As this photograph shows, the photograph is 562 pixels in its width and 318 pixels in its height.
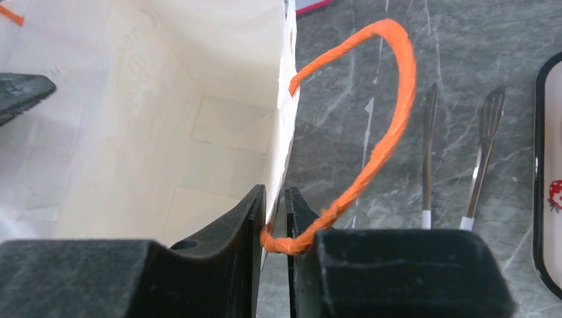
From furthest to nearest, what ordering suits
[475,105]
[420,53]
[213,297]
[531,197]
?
[420,53], [475,105], [531,197], [213,297]

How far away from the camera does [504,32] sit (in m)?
0.347

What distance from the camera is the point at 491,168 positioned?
319 mm

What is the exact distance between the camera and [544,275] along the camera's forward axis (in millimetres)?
272

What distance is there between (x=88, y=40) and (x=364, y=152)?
0.987 ft

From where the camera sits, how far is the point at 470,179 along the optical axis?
32.4cm

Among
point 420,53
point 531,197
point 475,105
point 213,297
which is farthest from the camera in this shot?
point 420,53

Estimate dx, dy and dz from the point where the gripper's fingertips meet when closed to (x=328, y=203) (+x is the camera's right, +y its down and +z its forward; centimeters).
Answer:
(6.0, 4.0, 21.9)

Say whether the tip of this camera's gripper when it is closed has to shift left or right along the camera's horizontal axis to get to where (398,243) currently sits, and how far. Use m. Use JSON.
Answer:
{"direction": "right", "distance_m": 0.019}

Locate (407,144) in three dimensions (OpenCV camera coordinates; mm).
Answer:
(149, -16, 354)

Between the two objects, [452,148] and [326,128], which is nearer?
[452,148]

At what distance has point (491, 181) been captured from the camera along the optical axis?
1.039ft

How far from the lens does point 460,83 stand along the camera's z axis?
1.147 ft

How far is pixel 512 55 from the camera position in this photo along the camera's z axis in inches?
13.30

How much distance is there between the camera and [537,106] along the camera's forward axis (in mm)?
310

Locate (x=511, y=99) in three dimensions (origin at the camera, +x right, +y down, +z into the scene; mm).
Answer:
(260, -68, 328)

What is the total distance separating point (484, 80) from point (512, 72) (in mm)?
30

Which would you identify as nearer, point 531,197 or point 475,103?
point 531,197

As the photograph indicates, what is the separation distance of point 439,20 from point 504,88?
121 mm

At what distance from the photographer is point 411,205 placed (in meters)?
0.337

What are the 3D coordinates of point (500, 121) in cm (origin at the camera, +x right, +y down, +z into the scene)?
(24.5, -4.1, 32.7)

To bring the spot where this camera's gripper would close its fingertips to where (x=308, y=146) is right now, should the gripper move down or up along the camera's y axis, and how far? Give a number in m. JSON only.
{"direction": "up", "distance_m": 0.034}

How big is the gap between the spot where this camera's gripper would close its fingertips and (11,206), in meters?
0.161

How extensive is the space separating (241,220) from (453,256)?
73 mm

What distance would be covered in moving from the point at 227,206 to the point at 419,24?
348 millimetres
